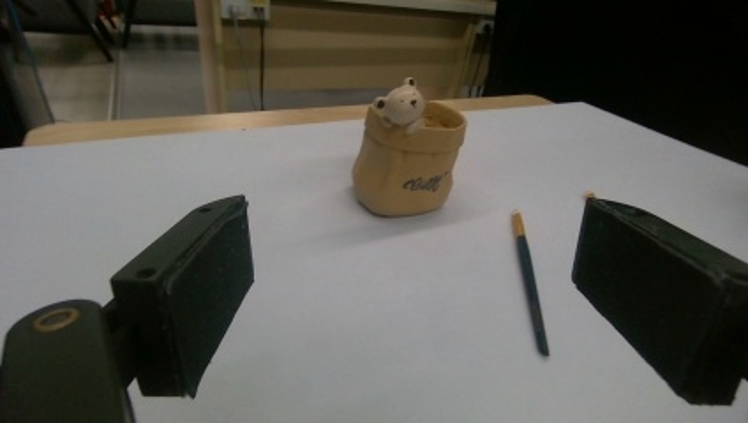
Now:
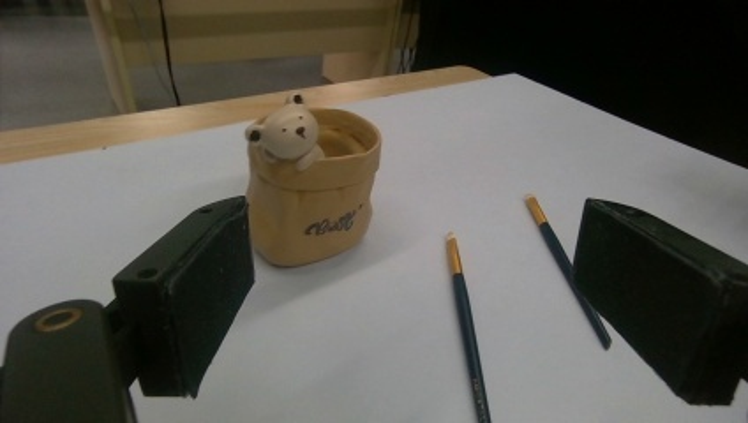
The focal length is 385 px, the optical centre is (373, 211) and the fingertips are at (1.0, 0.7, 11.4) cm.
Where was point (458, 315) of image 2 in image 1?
[519, 261]
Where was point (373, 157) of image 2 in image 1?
[459, 133]
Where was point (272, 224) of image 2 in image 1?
[378, 178]
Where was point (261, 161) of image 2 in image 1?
[379, 126]
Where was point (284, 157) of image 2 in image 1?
[398, 123]
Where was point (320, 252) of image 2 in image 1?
[411, 207]
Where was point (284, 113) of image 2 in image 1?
[401, 91]
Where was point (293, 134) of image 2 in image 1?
[408, 104]
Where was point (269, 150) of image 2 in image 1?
[387, 117]
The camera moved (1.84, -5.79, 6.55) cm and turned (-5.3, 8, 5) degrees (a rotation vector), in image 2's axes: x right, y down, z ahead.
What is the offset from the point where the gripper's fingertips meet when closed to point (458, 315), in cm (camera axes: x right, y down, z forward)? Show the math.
Same point in image 1: (519, 261)
Lens distortion: small
Without the rotation = (519, 261) rotated by (5.3, -8, -5) degrees = (462, 214)
Shift in y = 214 - 315 = -101 px
Pixels from centre = 214 - 211 = 3 px
Depth = (focal length * move down - pixels from centre * move ahead) / shift = (385 * (-5.79) - 3 * 6.55) / (-101) = (-2229.15 - 19.65) / (-101) = -2248.8 / (-101) = 22.3 cm
Right of the camera = (x - centre x) * depth / focal length = (458 - 373) * 22.3 / 385 = 4.9 cm
Down from the camera = (y - centre y) * depth / focal length = (315 - 211) * 22.3 / 385 = 6.0 cm
Offset = (right, down, depth) - fingertips = (4.9, 6.0, 22.3) - (1.0, 0.7, 11.4) = (3.9, 5.3, 10.9) cm
Between the fingers? no
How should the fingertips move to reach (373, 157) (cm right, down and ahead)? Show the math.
Same point in image 1: (459, 133)
Lens distortion: small
Without the rotation = (459, 133) rotated by (5.3, -8, -5) degrees = (397, 92)
Shift in y = 92 - 157 = -65 px
Pixels from centre = 92 - 211 = -119 px
Depth = (focal length * move down - pixels from centre * move ahead) / shift = (385 * (-5.79) - (-119) * 6.55) / (-65) = (-2229.15 - (-779.45)) / (-65) = -1449.7 / (-65) = 22.3 cm
Right of the camera = (x - centre x) * depth / focal length = (373 - 373) * 22.3 / 385 = 0.0 cm
Down from the camera = (y - centre y) * depth / focal length = (157 - 211) * 22.3 / 385 = -3.1 cm
Offset = (right, down, depth) - fingertips = (0.0, -3.1, 22.3) - (1.0, 0.7, 11.4) = (-1.0, -3.8, 10.9) cm
Between the fingers? no
